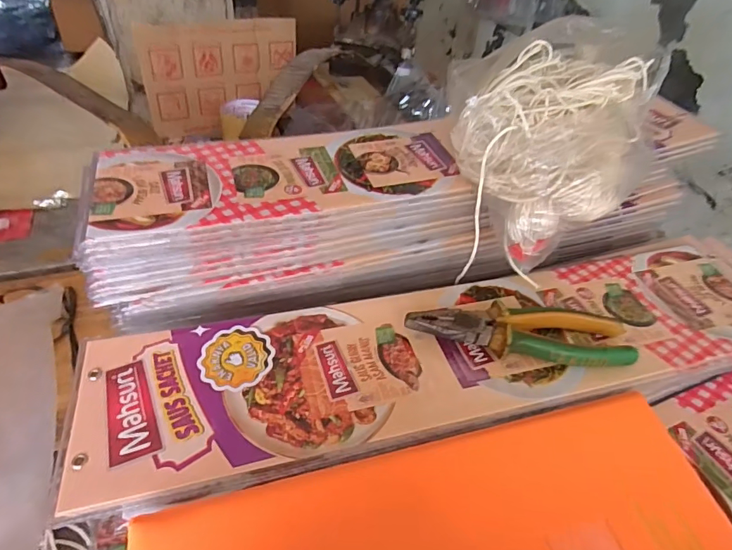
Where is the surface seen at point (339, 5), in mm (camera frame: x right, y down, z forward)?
(-45, -458, 777)

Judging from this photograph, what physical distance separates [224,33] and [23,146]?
0.354 meters

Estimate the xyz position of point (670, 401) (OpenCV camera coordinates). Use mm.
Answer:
(250, 104, 376)

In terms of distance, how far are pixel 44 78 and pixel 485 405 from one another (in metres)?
0.626

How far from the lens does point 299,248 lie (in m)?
0.383

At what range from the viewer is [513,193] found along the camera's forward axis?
1.141 feet

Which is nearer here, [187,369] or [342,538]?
[342,538]

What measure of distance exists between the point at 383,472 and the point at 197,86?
65.7cm

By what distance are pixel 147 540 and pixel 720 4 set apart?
1319 millimetres

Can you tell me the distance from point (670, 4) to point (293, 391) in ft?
4.147

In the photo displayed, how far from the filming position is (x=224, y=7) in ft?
2.205

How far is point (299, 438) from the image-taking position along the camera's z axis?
0.952 ft

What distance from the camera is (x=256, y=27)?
704 millimetres

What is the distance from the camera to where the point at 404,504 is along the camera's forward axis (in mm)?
269

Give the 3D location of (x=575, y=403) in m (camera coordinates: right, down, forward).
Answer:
(0.154, 0.095, 0.336)

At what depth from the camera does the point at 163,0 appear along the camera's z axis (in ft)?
2.087

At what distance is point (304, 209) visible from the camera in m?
0.353

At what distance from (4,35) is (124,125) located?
618mm

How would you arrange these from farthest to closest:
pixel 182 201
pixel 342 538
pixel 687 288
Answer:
pixel 687 288
pixel 182 201
pixel 342 538

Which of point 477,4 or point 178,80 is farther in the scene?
point 477,4

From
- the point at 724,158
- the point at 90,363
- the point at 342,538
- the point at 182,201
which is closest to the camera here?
the point at 342,538

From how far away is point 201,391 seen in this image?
31.1 centimetres

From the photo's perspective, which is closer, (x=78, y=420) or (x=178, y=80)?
(x=78, y=420)
